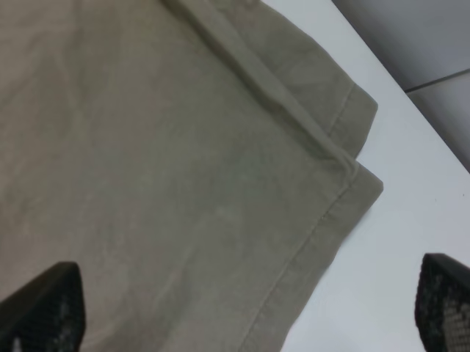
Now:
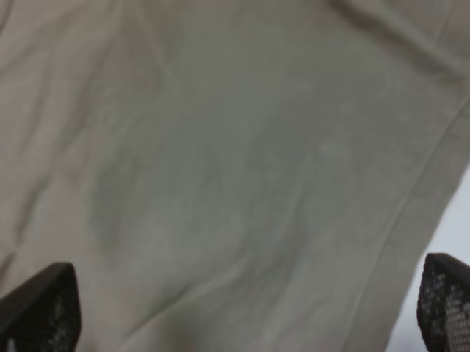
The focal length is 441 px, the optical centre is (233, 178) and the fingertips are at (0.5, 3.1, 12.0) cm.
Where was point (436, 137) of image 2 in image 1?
[317, 217]
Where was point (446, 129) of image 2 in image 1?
[326, 210]
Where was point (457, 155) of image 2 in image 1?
[333, 236]
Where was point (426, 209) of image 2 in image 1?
[301, 280]
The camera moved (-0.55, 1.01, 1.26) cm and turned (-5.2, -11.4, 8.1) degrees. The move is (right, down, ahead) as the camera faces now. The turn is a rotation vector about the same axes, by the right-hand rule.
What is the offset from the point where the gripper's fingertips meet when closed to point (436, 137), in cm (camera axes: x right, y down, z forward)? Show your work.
In image 1: (317, 217)
Lens distortion: small, but the shift is too small to rely on once the turn is undone
Estimated depth: about 24.0 cm
Right of the camera: about 10.9 cm
Down from the camera: about -2.2 cm
From the fingertips = (right, down, depth) - fingertips = (10.9, -2.2, 24.0) - (0.5, 3.1, 12.0) = (10.4, -5.3, 12.0) cm
Would closing now pinch that exact spot? no
